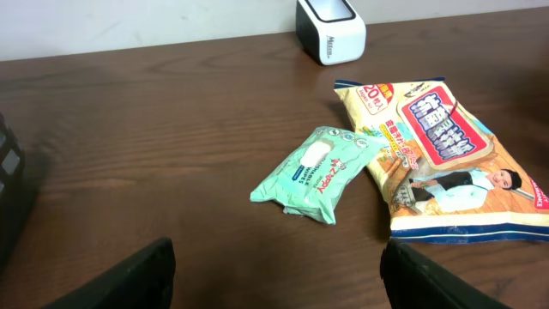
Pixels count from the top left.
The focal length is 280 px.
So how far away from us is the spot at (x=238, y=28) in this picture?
55.1cm
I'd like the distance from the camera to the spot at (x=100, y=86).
42.2cm
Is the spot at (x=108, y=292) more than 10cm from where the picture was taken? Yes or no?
No
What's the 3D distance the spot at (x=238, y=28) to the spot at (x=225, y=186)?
39.2cm
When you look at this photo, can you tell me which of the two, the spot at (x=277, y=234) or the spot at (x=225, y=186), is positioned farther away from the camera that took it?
The spot at (x=225, y=186)
